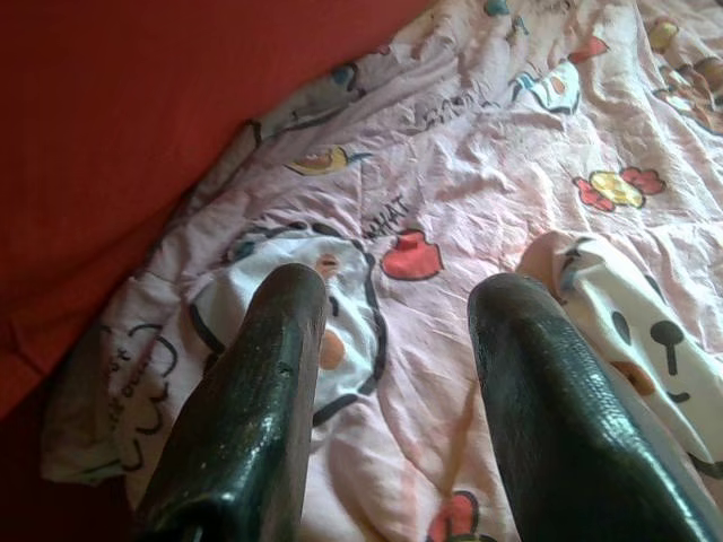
Report the depth value at point <669, 351>. I need it in centimeters. Just the number.
Answer:
30.6
Out of point <599, 226> and point <668, 318>, which is closer in?
Answer:
point <668, 318>
Which has the larger depth value, point <456, 259> or point <593, 277>?
Answer:
point <456, 259>
Checking: how far is point <419, 173> from my camera right now in centimeters? Just the number.
Answer:
48.5
In this picture, how far from the camera is point <194, 405> in centimeters? Just the number.
Answer:
6.2
